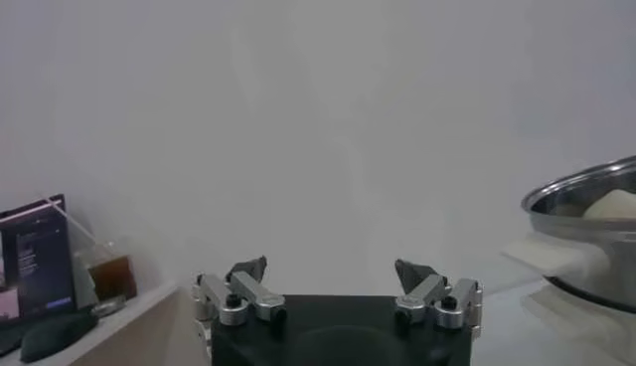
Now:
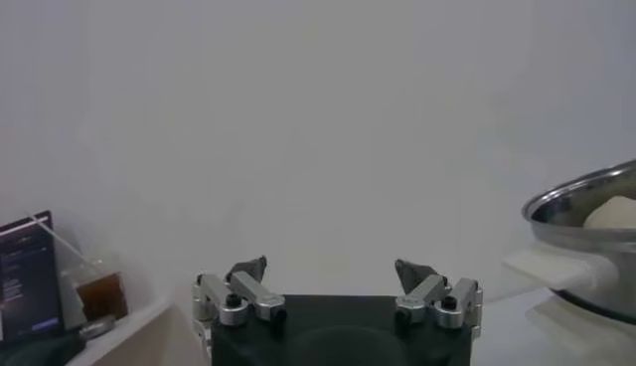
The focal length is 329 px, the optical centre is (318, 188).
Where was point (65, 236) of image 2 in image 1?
[78, 218]
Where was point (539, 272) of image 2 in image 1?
[534, 259]
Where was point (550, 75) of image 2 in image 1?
[558, 69]
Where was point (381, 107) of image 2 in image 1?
[387, 99]
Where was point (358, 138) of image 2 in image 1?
[364, 129]
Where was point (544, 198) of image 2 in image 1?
[544, 191]
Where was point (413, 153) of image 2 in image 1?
[418, 145]
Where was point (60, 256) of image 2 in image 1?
[73, 237]
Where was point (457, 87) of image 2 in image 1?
[464, 79]
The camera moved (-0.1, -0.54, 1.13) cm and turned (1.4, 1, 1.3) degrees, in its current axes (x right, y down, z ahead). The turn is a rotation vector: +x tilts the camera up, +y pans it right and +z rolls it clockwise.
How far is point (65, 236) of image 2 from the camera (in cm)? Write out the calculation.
Same point in image 1: (78, 218)
Lens distortion: small
With the camera's turn undone = (78, 218) rotated by (-1.4, -1, -1.3) degrees = (69, 232)
Shift in x = 69 − 65 = 4 px, too small to triangulate
Depth by eye ≈ 67.5 cm
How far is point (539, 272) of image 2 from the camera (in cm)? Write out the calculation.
Same point in image 1: (534, 259)
Lens distortion: small
With the camera's turn undone = (534, 259) rotated by (-1.4, -1, -1.3) degrees = (529, 262)
Shift in x = 529 − 539 = -10 px
Pixels from centre = 529 − 318 = 211 px
Depth = (focal length × move right − pixels from centre × move ahead) / shift = (329 × (-0.1) − 211 × 1.13) / (-10) = (-32.9 − 238.43) / (-10) = -271.33 / (-10) = 27.1 cm
